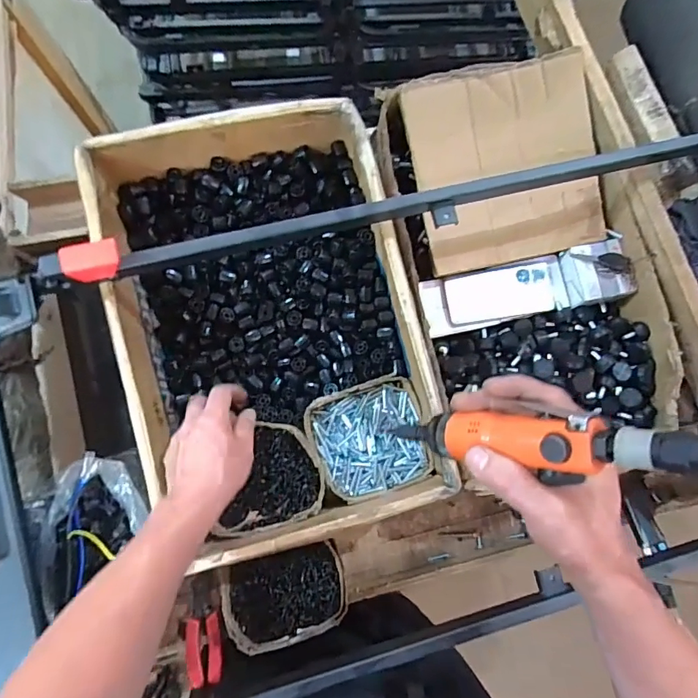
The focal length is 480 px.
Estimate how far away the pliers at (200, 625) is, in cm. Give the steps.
Opposite edges: (198, 575), (206, 687)
Physical size across the line of sight: about 16.2 cm
Size in pixels = sqrt((206 - 198)^2 + (687 - 575)^2) = 112 px
Distance = focal length * physical size / size in pixels = 480 * 16.2 / 112 = 69.4 cm
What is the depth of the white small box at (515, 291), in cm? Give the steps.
Opposite edges: (424, 315), (630, 261)
Physical size across the line of sight: about 31.5 cm
Size in pixels = sqrt((630 - 424)^2 + (315 - 261)^2) = 213 px
Distance = focal length * physical size / size in pixels = 480 * 31.5 / 213 = 71.0 cm
